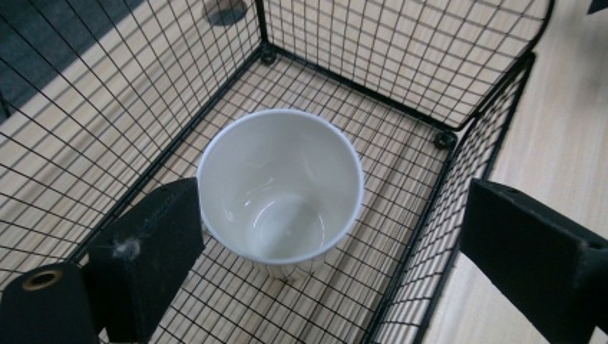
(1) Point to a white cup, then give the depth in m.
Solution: 281,195, 0.237 m
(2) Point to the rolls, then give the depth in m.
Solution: rolls not found
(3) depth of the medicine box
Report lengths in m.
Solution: not in frame
